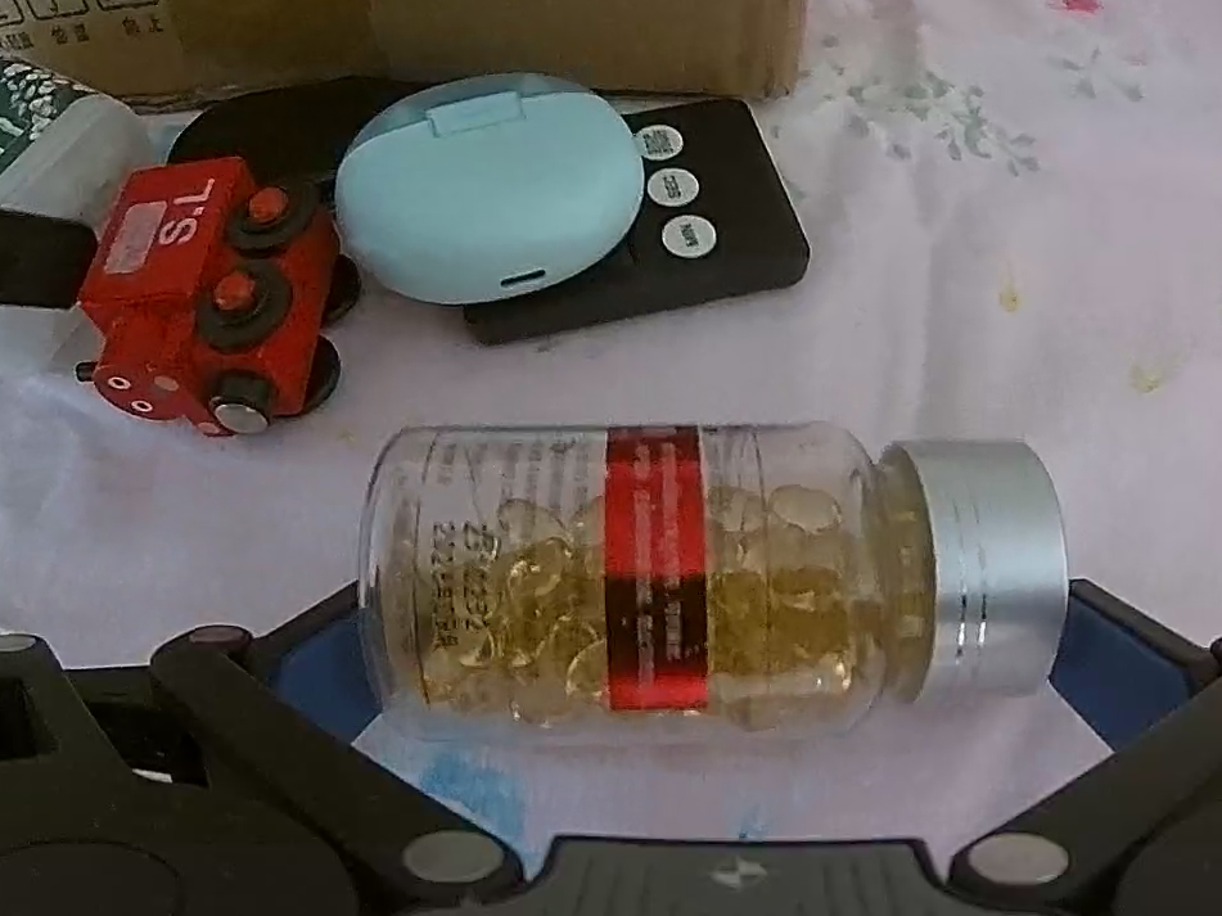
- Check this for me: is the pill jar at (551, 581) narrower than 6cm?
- yes
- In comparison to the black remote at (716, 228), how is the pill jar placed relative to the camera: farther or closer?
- closer
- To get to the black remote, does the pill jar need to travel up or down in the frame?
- up
